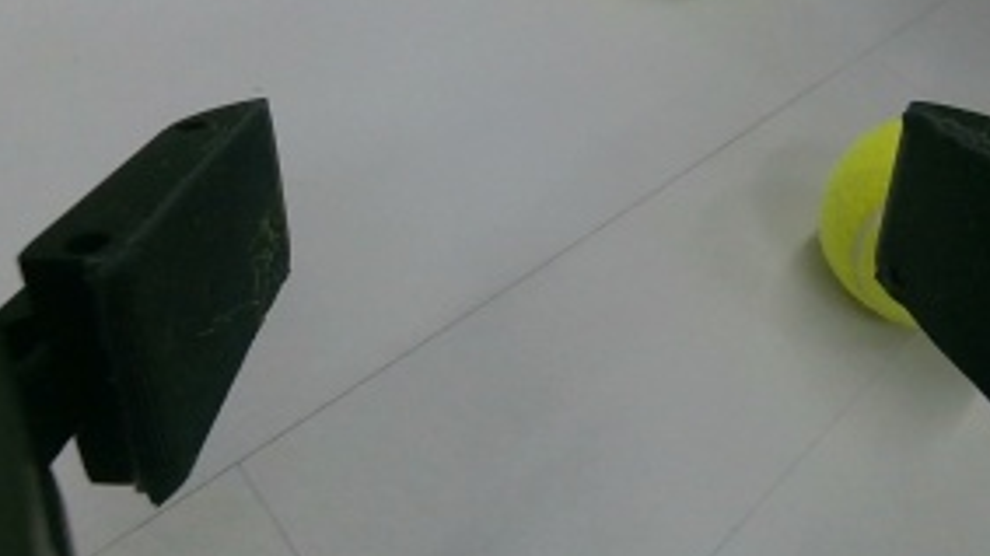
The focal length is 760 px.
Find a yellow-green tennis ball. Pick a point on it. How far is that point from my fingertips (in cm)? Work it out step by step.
Where the fingertips would meet: at (568, 176), depth ≈ 10.8 cm
Yellow-green tennis ball: at (858, 190), depth ≈ 22.6 cm
Ahead = object depth - fingertip depth = 22.6 - 10.8 = 11.8 cm
Right of the fingertips ≈ 9.2 cm
Down from the fingertips ≈ -0.1 cm
Straight-line distance = √(ahead² + right² + down²) = √(11.8² + 9.2² + (-0.1)²) = 15.0 cm
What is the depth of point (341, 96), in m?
0.27
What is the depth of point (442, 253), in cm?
23.3
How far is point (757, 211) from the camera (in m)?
0.27
